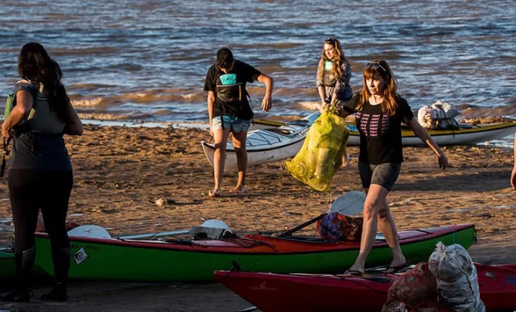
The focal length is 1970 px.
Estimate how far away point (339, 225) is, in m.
14.49
